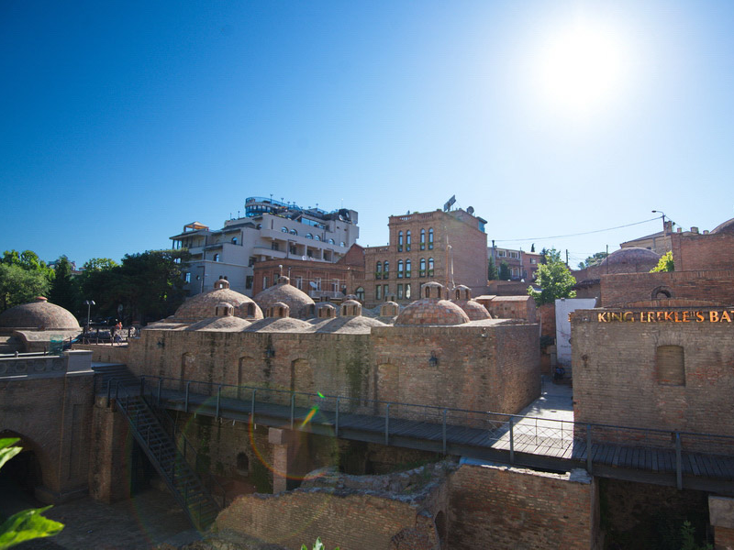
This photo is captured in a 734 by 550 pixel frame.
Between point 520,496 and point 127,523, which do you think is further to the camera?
point 127,523

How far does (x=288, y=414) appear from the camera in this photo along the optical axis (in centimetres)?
1781

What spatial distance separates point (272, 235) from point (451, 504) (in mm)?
48879

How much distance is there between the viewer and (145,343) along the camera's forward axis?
25.5m

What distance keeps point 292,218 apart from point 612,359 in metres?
55.0

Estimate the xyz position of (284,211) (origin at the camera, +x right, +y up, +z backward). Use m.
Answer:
(-12.18, 9.48, -68.06)

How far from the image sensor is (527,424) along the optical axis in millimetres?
15313

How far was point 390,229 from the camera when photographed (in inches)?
1845

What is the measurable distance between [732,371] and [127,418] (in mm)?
21855

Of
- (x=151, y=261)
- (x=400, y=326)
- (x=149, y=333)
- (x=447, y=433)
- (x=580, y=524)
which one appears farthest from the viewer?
(x=151, y=261)

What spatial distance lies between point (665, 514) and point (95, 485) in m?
21.5

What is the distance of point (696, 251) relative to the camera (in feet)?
72.7

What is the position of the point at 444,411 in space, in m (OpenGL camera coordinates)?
(2.36, -4.13, -13.71)

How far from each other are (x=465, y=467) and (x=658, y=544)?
5564mm

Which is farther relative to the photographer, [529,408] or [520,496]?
[529,408]

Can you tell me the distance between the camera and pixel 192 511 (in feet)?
56.9

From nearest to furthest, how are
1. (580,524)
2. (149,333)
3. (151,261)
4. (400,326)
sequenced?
(580,524) → (400,326) → (149,333) → (151,261)

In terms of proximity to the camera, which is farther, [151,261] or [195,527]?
[151,261]

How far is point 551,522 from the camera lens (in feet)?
36.4

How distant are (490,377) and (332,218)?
56301 mm

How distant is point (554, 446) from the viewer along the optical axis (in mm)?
12946

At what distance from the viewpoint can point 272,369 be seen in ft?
68.7

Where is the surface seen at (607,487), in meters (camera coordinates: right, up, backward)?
(6.86, -6.05, -12.72)
